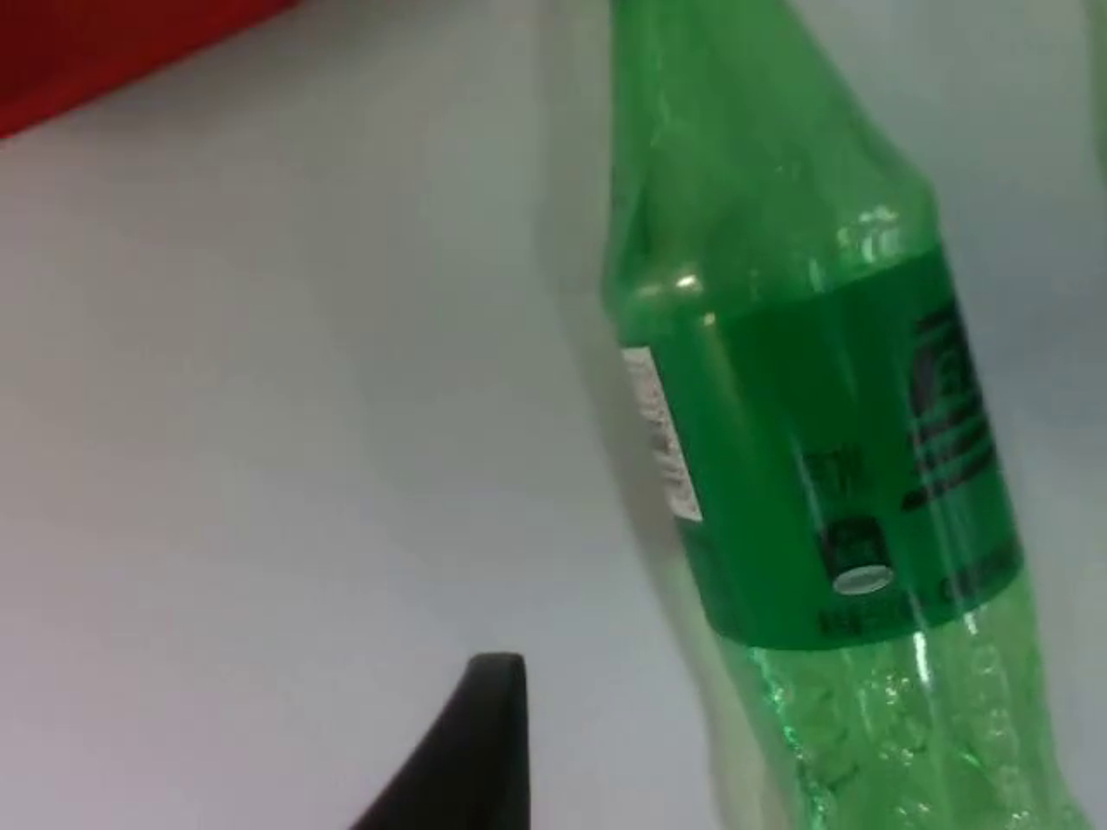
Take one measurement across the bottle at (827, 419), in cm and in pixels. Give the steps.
True span ≈ 5.8 cm
Edge pixels: (659, 461), (976, 382)
Apparent span = √((976 − 659)² + (461 − 382)²) = 327 px
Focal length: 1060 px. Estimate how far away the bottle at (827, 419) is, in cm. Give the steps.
Distance = focal length × true span ÷ apparent span = 1060 × 5.8 ÷ 327 = 18.8 cm
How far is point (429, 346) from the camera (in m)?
0.226
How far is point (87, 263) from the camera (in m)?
0.212
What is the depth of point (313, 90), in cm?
21.7
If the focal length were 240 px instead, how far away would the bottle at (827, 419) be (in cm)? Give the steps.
Distance = focal length × true span ÷ apparent span = 240 × 5.8 ÷ 327 = 4.3 cm
